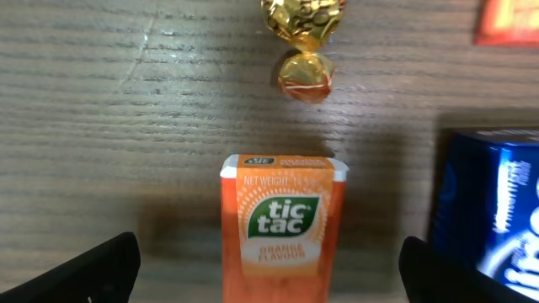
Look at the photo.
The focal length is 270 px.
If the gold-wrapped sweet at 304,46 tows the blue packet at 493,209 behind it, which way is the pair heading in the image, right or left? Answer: left
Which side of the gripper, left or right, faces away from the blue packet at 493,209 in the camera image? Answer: left
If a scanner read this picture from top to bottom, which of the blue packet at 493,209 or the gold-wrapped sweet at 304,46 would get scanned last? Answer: the blue packet
